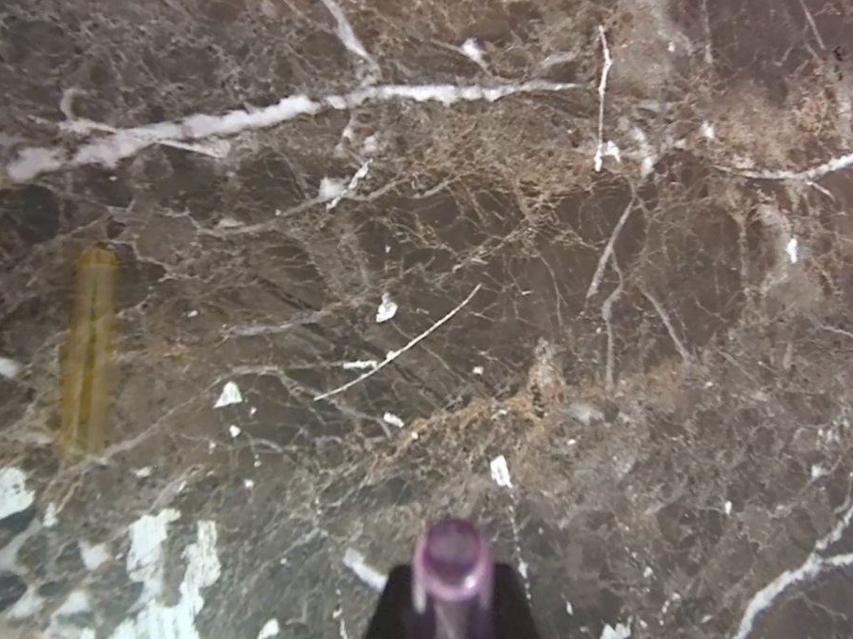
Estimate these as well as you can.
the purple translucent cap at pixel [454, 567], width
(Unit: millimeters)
11
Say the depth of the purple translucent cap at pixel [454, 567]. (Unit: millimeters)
86
